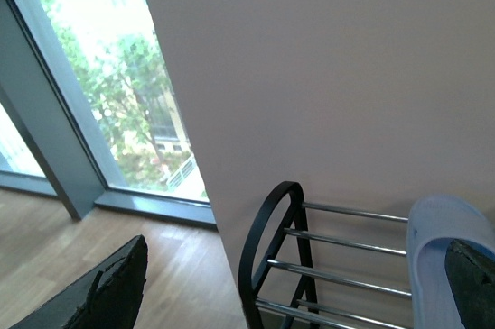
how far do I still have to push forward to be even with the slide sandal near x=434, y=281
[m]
Approximately 0.190 metres.
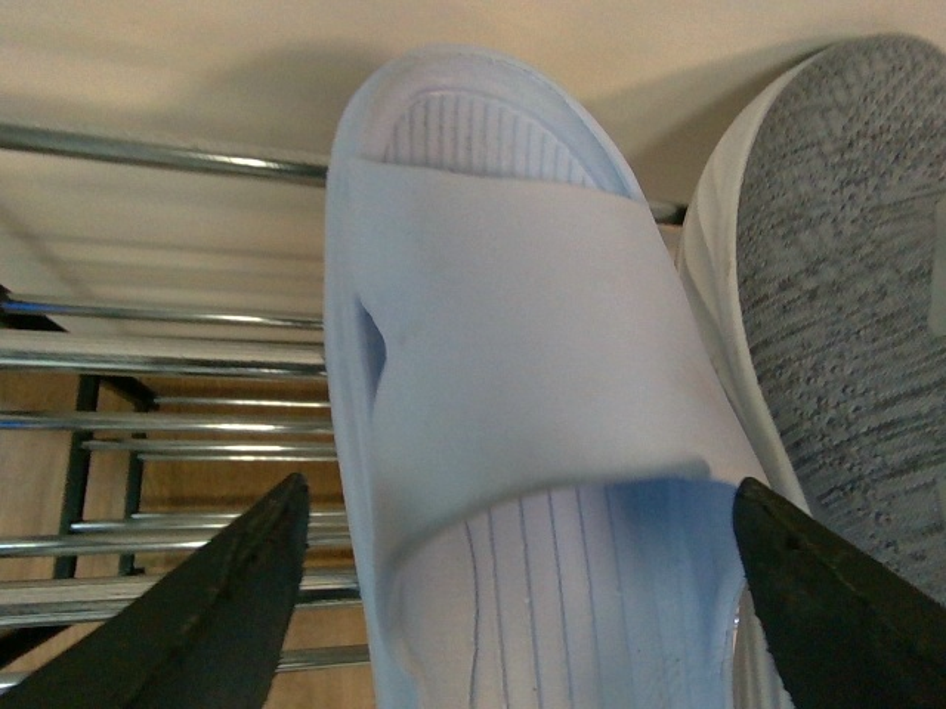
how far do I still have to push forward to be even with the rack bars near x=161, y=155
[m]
Approximately 0.087 metres.
